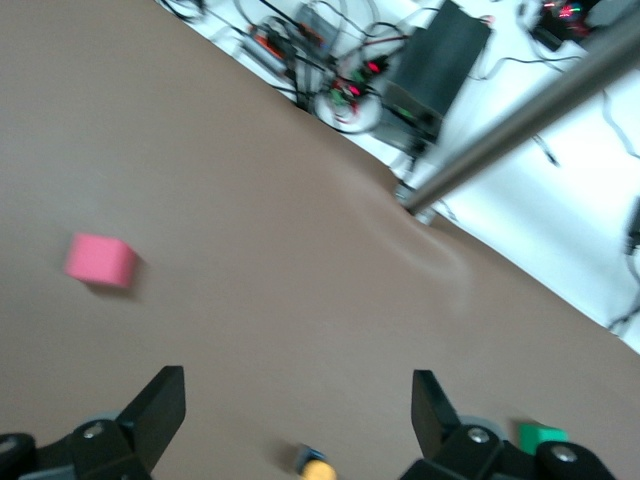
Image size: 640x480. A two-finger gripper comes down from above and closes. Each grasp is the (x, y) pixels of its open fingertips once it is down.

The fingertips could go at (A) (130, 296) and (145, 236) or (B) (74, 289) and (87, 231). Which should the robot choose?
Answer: B

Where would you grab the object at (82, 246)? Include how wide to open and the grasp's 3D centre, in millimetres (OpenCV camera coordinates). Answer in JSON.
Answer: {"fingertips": [[78, 284], [126, 238]], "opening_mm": 89, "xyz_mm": [-314, 24, 550]}

